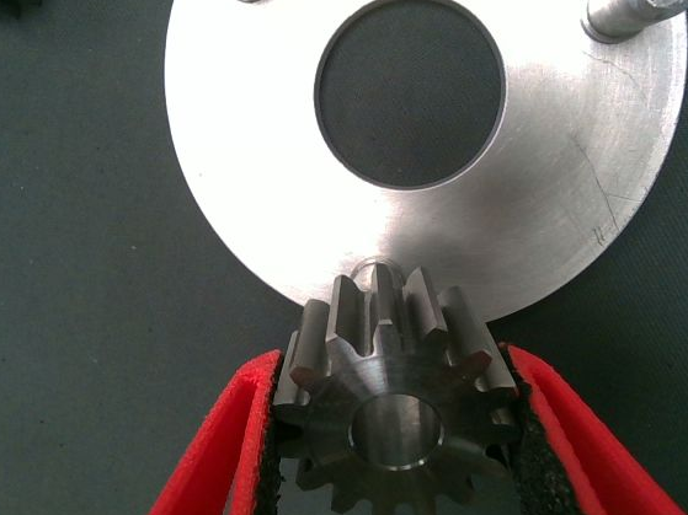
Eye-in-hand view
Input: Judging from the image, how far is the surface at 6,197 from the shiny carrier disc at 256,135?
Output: roughly 3.6 inches
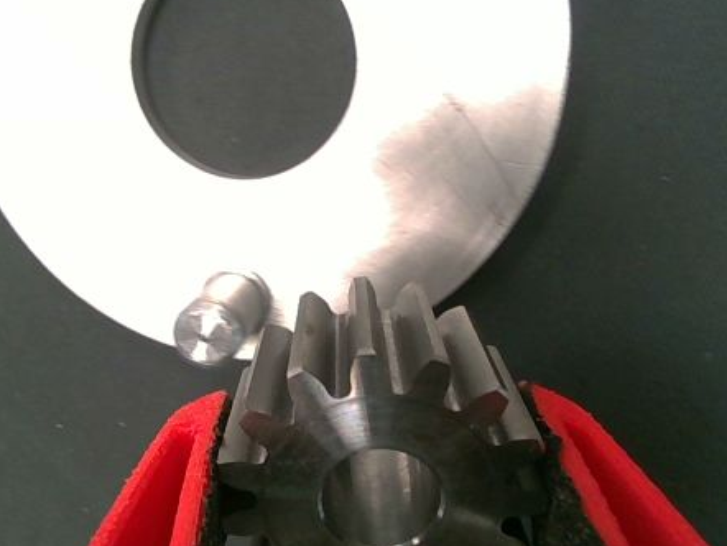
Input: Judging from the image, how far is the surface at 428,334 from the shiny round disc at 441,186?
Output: roughly 2.5 inches
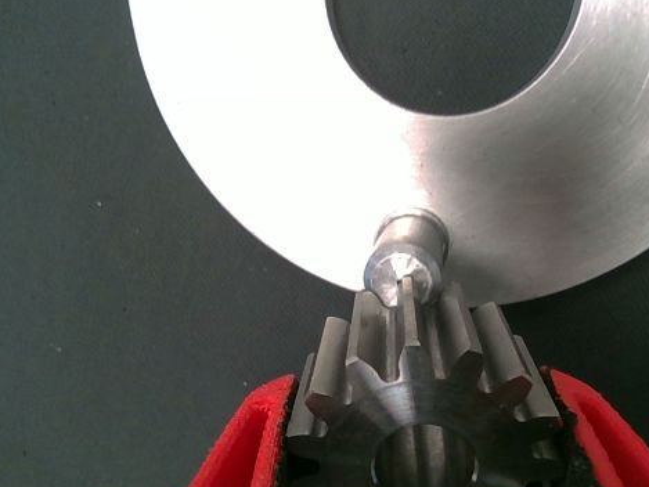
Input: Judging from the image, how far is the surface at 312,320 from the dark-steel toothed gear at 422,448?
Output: roughly 2.3 inches
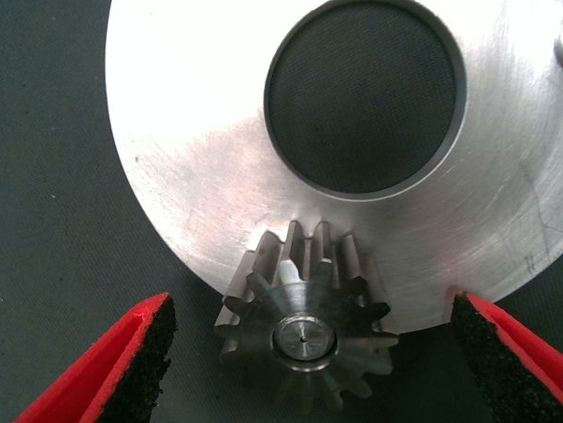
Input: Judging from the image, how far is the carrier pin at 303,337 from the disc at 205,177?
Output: roughly 2.0 inches
